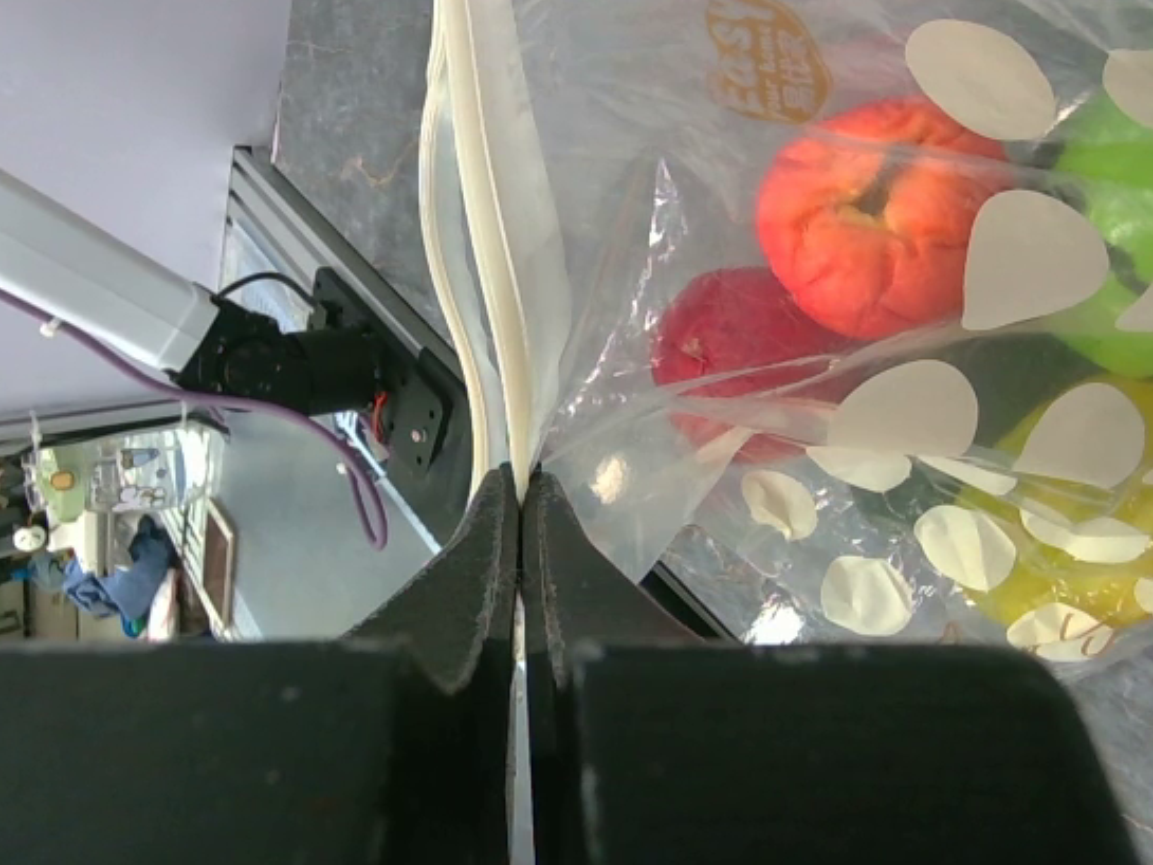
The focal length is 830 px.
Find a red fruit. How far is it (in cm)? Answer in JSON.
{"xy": [866, 206], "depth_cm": 22.1}
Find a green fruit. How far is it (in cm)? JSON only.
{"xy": [1147, 182], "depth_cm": 19.9}
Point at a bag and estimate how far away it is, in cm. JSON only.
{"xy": [824, 246], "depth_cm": 22.6}
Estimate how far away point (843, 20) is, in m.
0.30
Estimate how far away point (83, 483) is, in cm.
89.1
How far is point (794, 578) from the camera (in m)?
0.35
